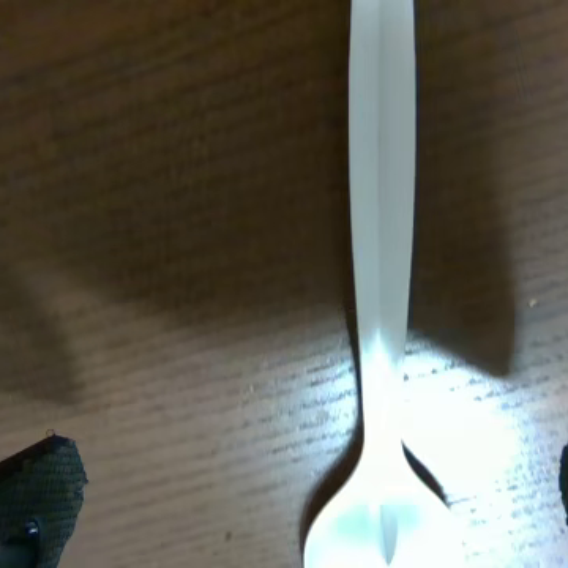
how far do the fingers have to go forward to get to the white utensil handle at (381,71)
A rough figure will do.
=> Estimated 2cm.
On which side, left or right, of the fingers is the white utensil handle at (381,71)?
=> Right for the white utensil handle at (381,71).
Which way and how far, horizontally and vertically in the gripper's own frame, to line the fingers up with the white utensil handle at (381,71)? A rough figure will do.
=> You'd move 1cm to the right and 7cm up.
